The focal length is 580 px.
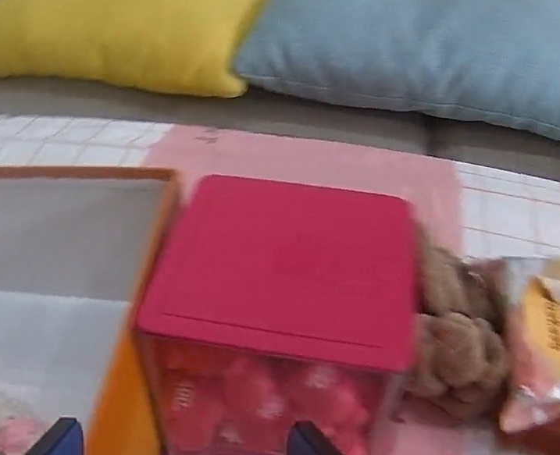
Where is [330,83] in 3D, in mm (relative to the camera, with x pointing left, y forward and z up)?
(-54, 586, 146)

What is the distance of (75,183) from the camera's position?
337 millimetres

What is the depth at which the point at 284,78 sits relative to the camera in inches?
23.23

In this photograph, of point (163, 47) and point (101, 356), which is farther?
point (163, 47)

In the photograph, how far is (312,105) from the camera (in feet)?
2.088

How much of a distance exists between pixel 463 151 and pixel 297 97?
0.191m

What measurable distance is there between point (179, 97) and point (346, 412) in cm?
47.5

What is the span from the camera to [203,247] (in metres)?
0.274

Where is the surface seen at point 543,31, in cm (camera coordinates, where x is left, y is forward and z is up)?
(-30.5, 59.4, 22.6)

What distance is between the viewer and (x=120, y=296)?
39.3 cm

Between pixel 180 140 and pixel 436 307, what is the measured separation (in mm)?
338

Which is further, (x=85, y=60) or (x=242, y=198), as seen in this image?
(x=85, y=60)

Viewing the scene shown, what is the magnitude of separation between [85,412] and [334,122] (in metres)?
0.409

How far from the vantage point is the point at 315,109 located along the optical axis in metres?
0.630

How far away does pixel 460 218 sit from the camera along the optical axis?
48.3 cm

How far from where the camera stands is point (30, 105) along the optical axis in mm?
656

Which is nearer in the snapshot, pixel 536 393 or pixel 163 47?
pixel 536 393

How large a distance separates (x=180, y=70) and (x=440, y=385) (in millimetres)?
437

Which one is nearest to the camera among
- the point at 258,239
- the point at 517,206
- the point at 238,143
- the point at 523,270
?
the point at 258,239

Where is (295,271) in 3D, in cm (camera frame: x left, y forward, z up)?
(-0.7, 26.4, -1.9)

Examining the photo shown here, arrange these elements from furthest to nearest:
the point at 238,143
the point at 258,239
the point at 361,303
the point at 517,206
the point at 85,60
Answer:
the point at 85,60 → the point at 238,143 → the point at 517,206 → the point at 258,239 → the point at 361,303

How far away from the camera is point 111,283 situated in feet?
1.266

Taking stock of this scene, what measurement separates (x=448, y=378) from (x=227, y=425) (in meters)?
0.119
